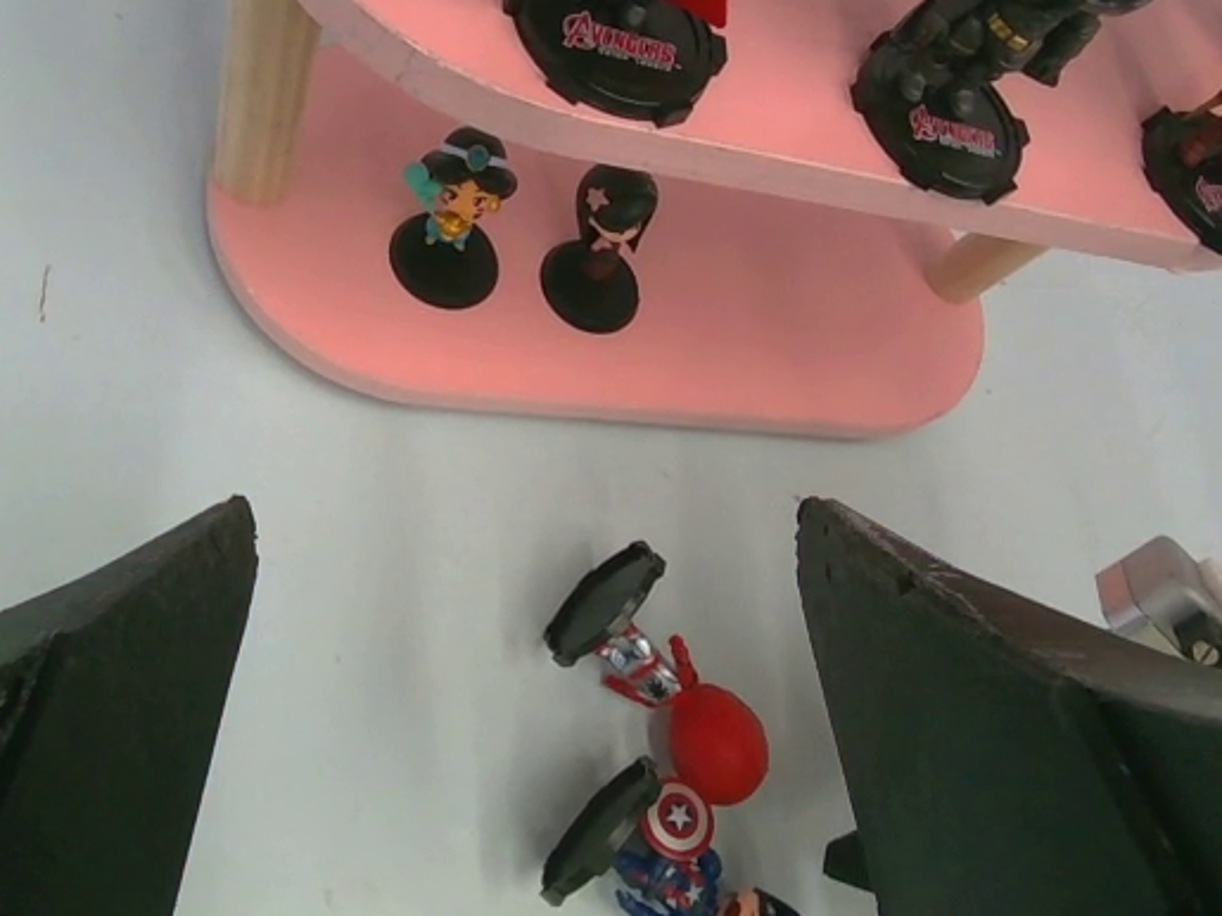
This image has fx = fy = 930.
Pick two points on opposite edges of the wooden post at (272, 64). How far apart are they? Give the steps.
Real size ≈ 3.0 cm
Edges: (223, 59), (310, 68)
Apparent size = √((310 - 223)² + (68 - 59)²) = 87 px
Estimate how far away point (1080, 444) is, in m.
0.528
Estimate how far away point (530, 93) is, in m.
0.218
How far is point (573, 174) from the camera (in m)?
0.435
